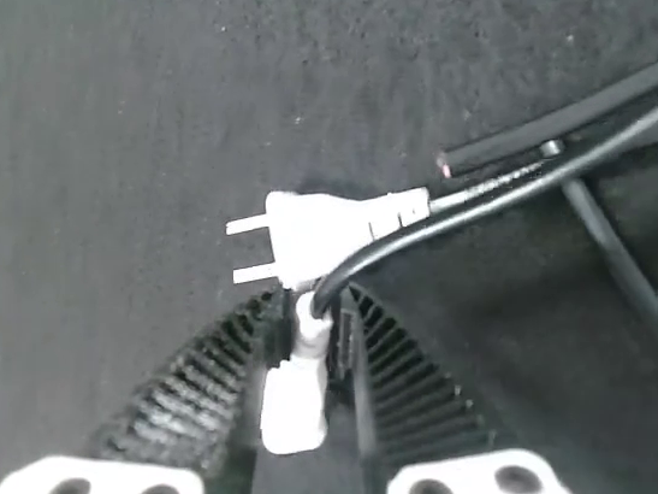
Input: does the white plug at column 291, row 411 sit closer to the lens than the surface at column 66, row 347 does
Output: yes
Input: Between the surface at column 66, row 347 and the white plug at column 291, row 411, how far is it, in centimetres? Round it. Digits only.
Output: 11
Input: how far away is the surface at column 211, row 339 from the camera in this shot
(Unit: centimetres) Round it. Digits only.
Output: 11
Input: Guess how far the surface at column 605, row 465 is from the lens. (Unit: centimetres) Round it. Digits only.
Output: 11
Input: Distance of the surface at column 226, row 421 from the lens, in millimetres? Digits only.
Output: 91
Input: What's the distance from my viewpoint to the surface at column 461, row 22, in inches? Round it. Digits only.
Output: 5
